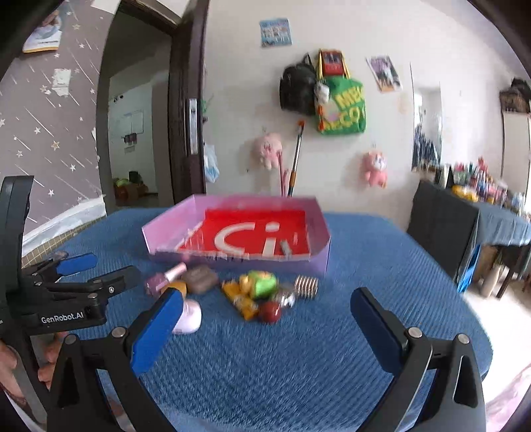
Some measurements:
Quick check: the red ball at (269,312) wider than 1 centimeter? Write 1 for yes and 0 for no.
1
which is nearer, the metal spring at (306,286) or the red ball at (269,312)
The red ball sits closer.
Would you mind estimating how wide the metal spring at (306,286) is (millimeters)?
About 32 millimeters across.
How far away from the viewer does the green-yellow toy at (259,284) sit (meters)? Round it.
Maybe 0.24 meters.
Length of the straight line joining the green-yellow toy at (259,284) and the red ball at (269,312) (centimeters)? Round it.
My estimate is 4 centimeters.
